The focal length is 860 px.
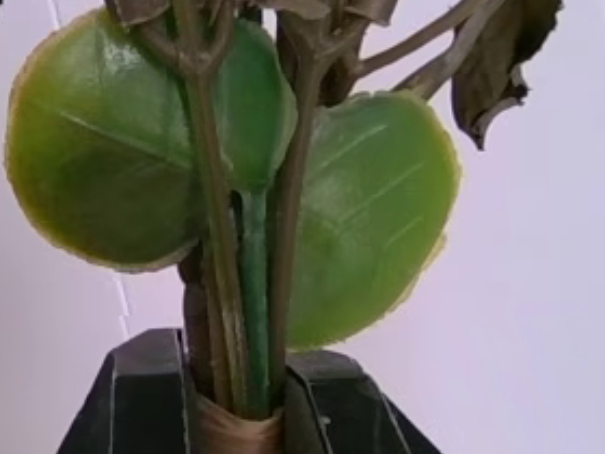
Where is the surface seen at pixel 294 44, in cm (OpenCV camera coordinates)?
(-0.1, -1.8, 8.6)

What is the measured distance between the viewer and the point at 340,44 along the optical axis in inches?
3.43

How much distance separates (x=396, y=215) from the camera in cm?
9.5

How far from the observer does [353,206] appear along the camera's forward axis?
0.303 ft

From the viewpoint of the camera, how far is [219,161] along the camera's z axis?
83mm

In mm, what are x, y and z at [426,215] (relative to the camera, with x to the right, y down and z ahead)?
(13, -1, 98)

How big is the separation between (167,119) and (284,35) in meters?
0.01

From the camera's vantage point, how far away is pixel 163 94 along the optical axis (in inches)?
3.27

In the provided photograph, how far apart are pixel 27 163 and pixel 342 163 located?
0.108 feet

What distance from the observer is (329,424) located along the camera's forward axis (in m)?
0.08

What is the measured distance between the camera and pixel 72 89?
0.08m

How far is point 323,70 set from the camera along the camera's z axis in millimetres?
88

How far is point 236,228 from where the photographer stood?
0.09 meters

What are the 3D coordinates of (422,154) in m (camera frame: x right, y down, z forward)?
(0.013, -0.008, 0.098)

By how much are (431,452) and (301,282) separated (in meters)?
0.02
